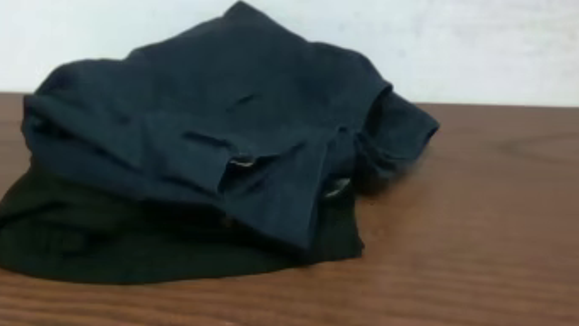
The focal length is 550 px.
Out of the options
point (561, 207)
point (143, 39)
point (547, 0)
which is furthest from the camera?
point (143, 39)

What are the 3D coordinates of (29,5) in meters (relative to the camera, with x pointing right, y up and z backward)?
(-0.272, 0.164, -0.593)

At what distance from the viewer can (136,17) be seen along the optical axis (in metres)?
0.590

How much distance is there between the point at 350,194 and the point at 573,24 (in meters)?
0.330

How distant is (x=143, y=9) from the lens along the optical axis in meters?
0.586

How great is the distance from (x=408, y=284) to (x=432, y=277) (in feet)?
0.059

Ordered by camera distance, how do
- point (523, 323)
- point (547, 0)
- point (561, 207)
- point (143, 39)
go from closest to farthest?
point (523, 323)
point (561, 207)
point (547, 0)
point (143, 39)

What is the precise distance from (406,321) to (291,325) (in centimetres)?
7.0

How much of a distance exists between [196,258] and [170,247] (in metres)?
0.020

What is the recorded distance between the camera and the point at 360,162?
0.385 meters

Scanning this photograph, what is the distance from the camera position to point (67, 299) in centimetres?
34.9

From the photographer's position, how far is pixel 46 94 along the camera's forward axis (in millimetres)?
410

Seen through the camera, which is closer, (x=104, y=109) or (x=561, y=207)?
(x=104, y=109)

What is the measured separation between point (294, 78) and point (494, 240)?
202 mm

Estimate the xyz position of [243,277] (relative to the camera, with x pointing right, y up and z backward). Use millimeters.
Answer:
(-30, -76, -364)

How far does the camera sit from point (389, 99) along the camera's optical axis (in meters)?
0.475

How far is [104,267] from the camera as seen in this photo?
14.39 inches

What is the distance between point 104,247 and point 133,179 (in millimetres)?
64

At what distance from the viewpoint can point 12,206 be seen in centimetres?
37.2

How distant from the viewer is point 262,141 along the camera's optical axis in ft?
1.141

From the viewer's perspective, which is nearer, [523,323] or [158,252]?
[523,323]

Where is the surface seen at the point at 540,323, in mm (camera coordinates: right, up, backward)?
(153, -98, -325)

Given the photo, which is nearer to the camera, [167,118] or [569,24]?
[167,118]
